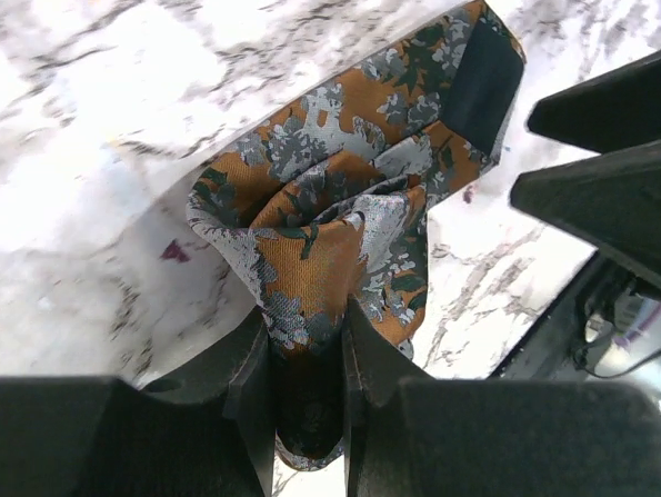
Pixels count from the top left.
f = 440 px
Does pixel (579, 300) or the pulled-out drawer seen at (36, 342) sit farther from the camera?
I don't see any pulled-out drawer in this image.

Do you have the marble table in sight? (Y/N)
Y

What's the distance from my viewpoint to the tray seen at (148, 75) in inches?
I can't tell, because I don't see any tray.

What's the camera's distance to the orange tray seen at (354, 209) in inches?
I'd need a view that shows the orange tray, and this one doesn't.

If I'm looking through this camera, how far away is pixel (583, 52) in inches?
About 10.1 inches from the camera.

